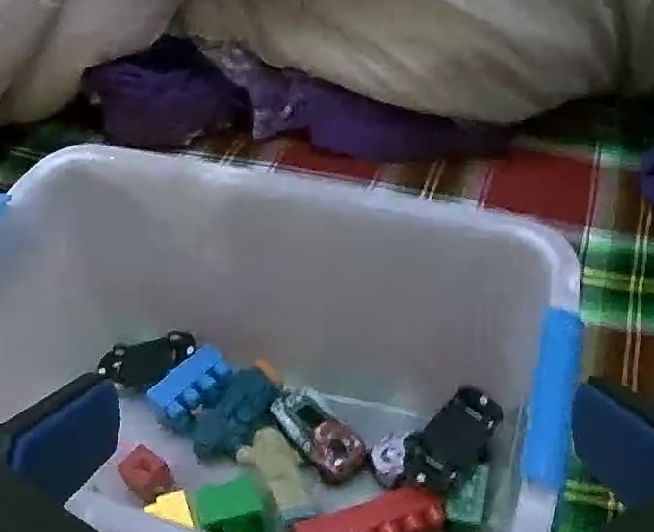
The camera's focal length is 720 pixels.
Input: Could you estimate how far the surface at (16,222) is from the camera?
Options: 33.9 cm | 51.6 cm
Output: 33.9 cm
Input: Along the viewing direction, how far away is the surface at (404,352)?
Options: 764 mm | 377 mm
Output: 377 mm
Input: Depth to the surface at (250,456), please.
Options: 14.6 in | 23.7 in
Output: 14.6 in
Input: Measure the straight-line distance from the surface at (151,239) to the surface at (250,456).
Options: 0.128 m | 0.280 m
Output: 0.128 m
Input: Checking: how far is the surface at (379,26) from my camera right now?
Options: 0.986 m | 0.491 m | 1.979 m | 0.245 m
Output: 0.491 m
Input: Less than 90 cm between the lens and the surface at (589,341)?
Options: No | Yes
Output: Yes
